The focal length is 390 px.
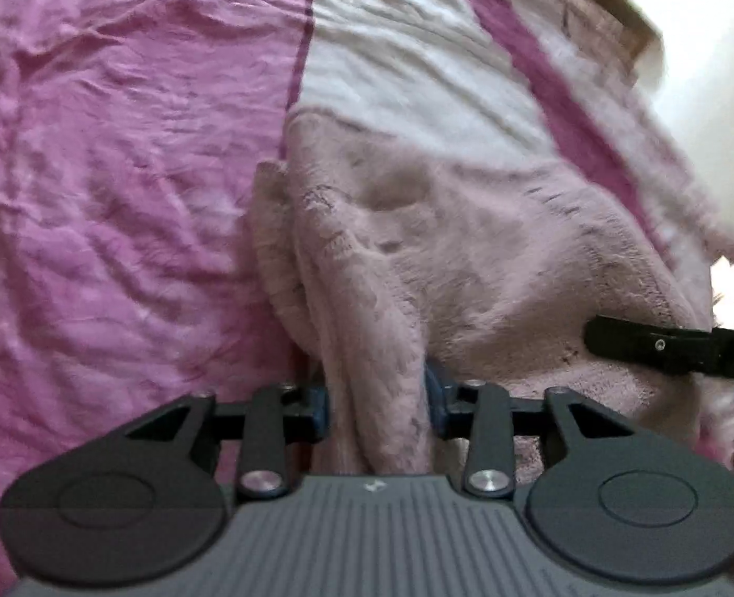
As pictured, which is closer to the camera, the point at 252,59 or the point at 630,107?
the point at 252,59

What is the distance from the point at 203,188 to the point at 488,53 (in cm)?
43.6

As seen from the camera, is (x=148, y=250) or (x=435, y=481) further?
(x=148, y=250)

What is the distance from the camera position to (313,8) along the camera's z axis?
0.332 metres

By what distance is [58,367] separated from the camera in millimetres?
120

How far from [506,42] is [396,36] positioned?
0.277m

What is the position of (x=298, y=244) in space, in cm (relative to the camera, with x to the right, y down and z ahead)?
(-2.6, -2.0, 14.3)

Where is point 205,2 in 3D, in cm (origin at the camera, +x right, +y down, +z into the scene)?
(-15.1, -26.7, 25.6)

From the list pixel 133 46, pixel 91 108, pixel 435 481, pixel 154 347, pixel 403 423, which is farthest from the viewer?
pixel 133 46

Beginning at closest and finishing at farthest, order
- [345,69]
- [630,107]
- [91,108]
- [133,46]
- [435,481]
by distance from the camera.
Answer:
[435,481]
[91,108]
[133,46]
[345,69]
[630,107]

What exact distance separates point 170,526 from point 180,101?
0.243 meters

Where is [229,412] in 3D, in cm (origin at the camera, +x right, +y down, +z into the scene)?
(-3.4, 2.8, 8.9)

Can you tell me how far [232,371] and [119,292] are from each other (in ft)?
0.206

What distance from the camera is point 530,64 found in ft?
1.609

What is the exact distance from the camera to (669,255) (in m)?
0.393

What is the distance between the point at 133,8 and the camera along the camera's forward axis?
218mm

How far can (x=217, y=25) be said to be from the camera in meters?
0.259

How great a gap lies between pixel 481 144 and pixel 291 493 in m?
0.328

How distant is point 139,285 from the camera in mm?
153

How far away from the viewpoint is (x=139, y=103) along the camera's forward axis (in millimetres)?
193

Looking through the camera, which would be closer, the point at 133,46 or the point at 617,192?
the point at 133,46

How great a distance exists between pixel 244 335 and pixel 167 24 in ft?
0.921

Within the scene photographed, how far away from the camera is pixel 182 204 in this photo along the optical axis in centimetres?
17.8
